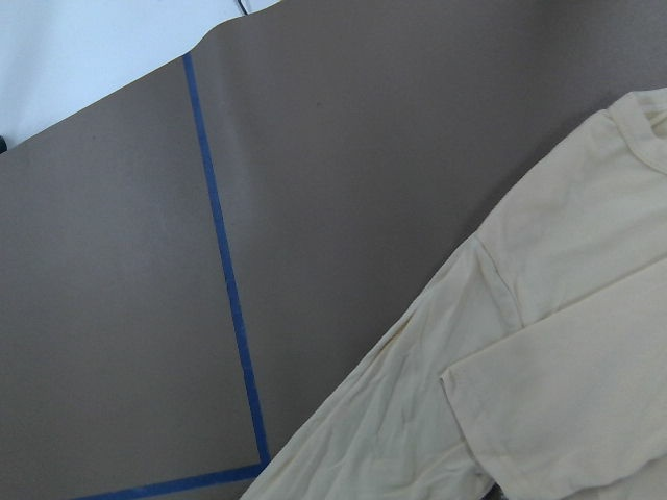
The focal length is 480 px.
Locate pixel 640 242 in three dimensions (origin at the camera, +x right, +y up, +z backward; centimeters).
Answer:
(19.9, 0.4, -31.3)

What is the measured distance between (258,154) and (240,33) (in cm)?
12.6

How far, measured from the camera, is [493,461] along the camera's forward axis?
32.3 centimetres

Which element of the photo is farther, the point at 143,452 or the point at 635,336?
the point at 143,452

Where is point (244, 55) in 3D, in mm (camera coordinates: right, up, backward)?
(-86, 183, -457)

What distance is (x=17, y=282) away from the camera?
531 mm

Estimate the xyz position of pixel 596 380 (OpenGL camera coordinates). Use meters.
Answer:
(0.167, -0.085, -0.307)

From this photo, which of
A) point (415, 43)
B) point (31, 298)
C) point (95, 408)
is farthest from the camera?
point (31, 298)

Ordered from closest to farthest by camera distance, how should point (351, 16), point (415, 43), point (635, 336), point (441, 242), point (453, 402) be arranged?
1. point (635, 336)
2. point (453, 402)
3. point (441, 242)
4. point (415, 43)
5. point (351, 16)

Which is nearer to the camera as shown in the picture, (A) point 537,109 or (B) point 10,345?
(A) point 537,109

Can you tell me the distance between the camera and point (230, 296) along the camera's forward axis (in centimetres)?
42.6

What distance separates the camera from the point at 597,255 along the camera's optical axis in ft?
1.05

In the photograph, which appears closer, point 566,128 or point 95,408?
point 566,128

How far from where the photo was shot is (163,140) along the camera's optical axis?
1.577 ft

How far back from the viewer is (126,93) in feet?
1.67

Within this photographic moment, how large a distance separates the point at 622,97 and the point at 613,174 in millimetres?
51

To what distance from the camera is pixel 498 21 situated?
1.213 feet

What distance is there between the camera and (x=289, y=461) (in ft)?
1.24

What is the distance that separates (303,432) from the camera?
1.244 feet

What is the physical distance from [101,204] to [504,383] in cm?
42.0

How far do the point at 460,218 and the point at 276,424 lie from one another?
221mm

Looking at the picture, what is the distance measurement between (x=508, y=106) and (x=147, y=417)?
40.6 centimetres

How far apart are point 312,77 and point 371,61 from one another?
5.5 centimetres
